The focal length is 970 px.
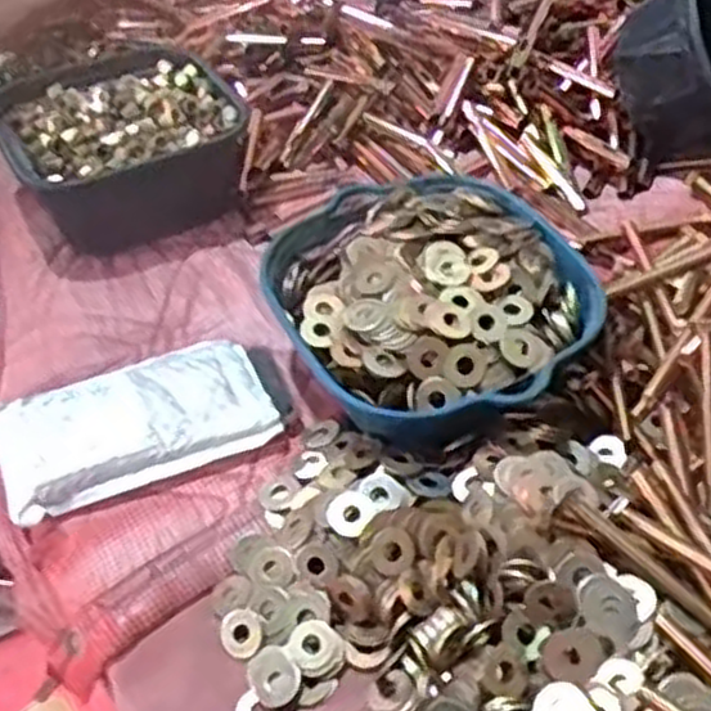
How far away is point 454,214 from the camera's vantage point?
638 mm

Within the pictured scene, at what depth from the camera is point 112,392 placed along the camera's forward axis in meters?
0.599

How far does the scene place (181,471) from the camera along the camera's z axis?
0.576 metres

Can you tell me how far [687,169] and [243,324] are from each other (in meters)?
0.361

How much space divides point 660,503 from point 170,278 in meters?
0.374

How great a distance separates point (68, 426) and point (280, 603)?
170mm

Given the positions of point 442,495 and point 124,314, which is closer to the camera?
point 442,495

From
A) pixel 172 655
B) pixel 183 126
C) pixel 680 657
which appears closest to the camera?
pixel 680 657

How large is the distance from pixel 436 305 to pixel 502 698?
0.218m

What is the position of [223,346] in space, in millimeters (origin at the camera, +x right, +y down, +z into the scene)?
(-87, -6, 635)

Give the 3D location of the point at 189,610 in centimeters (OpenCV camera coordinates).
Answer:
(-9.1, 13.9, 53.3)

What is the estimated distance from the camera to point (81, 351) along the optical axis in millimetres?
645

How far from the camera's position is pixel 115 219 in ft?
2.353

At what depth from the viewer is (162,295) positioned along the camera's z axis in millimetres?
681

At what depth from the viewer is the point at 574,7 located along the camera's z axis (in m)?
0.836

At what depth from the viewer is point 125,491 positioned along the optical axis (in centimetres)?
56.7

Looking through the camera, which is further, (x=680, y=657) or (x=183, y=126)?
(x=183, y=126)

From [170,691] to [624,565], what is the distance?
243 mm

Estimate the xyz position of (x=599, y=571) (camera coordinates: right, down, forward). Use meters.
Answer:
(0.121, 0.107, 0.485)

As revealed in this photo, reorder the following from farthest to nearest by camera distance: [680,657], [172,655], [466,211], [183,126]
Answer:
[183,126] > [466,211] > [172,655] > [680,657]

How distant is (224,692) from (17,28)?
1.941 feet

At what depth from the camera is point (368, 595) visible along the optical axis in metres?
0.514
